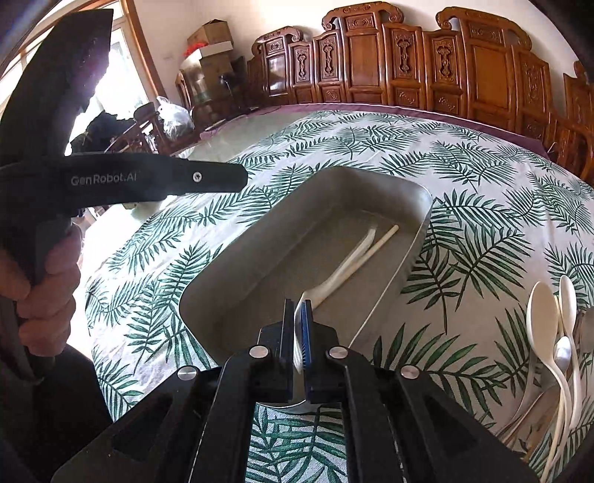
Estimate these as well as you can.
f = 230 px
In this image, the depth of point 201,91 is roughly 56 in.
The camera is separated from point 352,265 by 8 in.
The camera's distance to point 354,143 comes out to 15 in.
Along the camera's viewing axis, point 161,410 is 2 in out.
Point 400,170 lies at roughly 11 in from the camera.
Measured from the camera, point 323,323 is 7 in away.
Looking through the camera, point 169,259 is about 11 in away.
